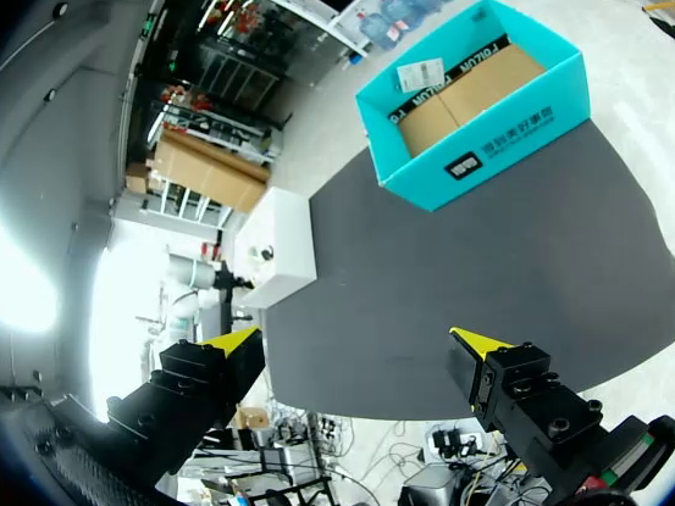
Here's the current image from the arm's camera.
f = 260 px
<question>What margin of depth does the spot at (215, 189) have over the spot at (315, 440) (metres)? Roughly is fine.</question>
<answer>1.79 metres</answer>
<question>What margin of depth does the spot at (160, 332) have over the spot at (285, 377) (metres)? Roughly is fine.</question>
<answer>0.60 metres</answer>
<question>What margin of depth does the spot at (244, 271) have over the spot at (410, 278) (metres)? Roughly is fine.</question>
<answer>0.48 metres</answer>
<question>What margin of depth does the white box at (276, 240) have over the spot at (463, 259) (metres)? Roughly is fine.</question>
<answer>0.31 metres</answer>
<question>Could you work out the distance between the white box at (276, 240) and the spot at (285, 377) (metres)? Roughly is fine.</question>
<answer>0.49 metres</answer>
